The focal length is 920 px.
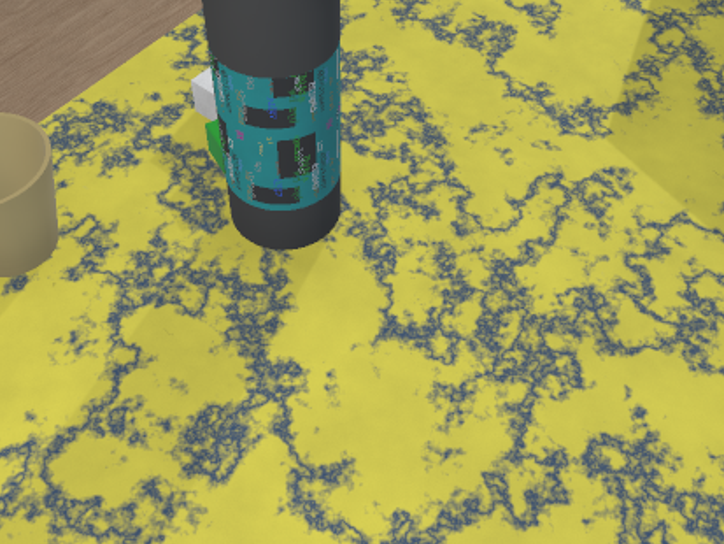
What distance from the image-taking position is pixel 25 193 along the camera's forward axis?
54.6 cm

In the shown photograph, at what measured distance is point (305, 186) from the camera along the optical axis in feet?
1.89

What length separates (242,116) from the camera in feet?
1.73

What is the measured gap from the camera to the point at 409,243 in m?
0.62

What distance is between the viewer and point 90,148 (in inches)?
26.53

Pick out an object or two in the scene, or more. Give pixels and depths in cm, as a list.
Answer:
- bottle (272, 28): 47.3 cm

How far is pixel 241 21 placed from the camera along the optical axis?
1.548 feet

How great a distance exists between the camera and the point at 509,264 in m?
0.61
